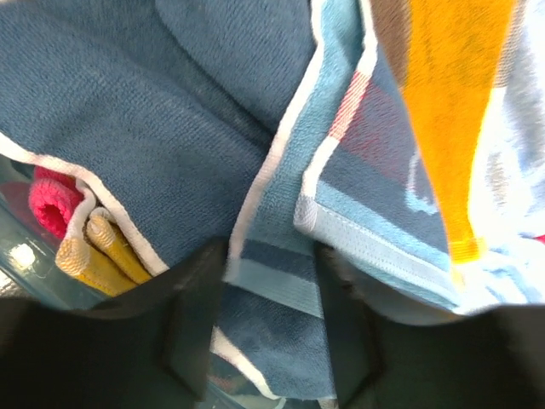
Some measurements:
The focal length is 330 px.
Q: How far away does the surface at column 513, row 336 sit from the point where this was shot? Give it in cm. Format: JSON
A: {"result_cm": 3.3}
Q: Of the two, the surface at column 332, row 357 and the surface at column 518, row 48, which one is farther back? Format: JSON
A: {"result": "surface at column 518, row 48"}
Q: Please report the distance between the lens and the surface at column 396, row 198. Give it in cm. Format: JSON
A: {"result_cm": 15.0}
Q: Distance of the surface at column 505, row 269 from the lens? Give it in cm. Format: JSON
A: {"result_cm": 22.0}
Q: What is the distance between the camera and the surface at column 473, row 302? Give it in cm. Format: JSON
A: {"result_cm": 21.4}
Q: Estimate, in the real 3D scene, the distance from the surface at column 473, row 302 to the surface at column 513, row 336. Give it in cm. Format: JSON
A: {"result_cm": 21.6}
Q: what is distance of the surface at column 385, row 191 to the camera
Give it in cm. Format: JSON
A: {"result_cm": 14.7}
Q: What's the straight distance from the surface at column 385, row 191 over to the surface at column 518, row 48? Give it in cm. Format: JSON
A: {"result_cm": 9.4}
